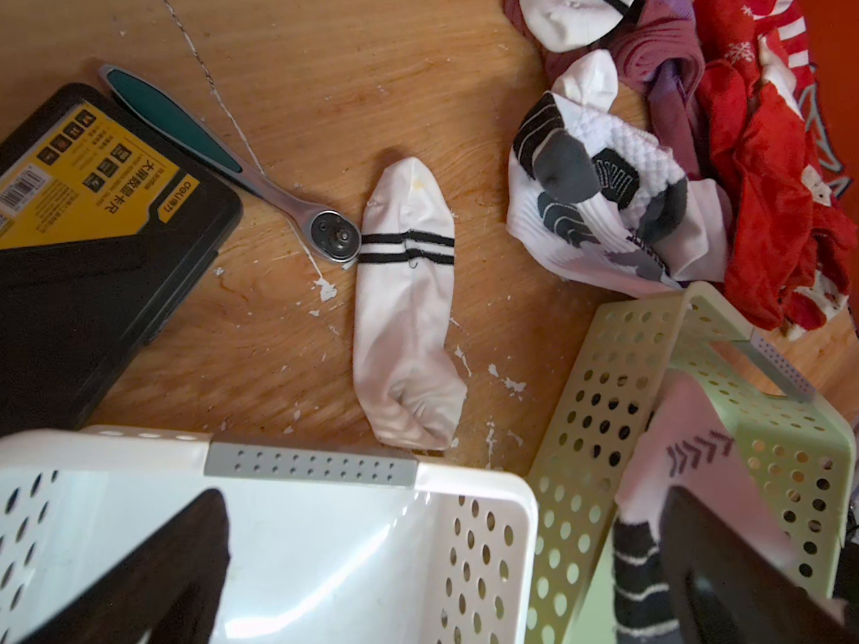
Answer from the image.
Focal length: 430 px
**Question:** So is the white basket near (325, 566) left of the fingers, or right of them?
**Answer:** Left

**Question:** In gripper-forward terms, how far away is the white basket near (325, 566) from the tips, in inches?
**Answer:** Around 3.0 inches

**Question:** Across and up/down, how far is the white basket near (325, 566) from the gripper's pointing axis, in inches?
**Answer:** Left 2.5 inches; down 6.1 inches

